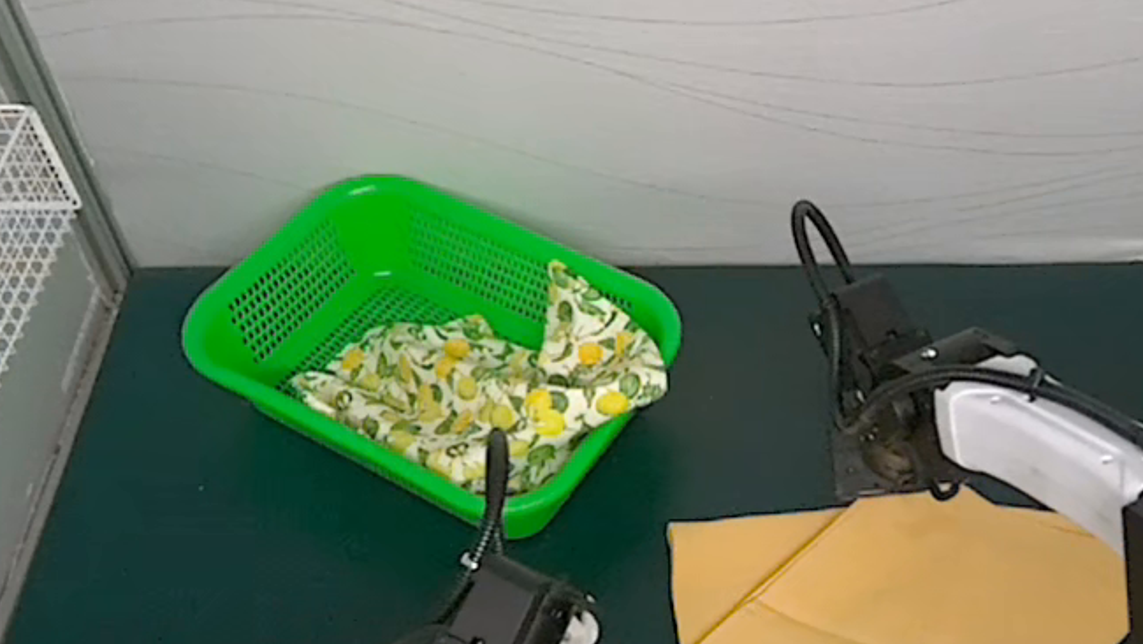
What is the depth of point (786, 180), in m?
1.211
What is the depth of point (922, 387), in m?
0.772
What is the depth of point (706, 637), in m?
0.963
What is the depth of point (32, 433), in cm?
115.6
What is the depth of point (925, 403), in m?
0.781
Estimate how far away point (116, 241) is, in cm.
122.8
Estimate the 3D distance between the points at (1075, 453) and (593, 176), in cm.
63.8
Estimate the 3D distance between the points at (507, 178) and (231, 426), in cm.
35.1
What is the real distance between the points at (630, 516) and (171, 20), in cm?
55.7
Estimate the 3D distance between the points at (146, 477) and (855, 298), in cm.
62.0
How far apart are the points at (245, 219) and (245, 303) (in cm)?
12.0
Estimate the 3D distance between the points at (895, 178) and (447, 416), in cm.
47.9
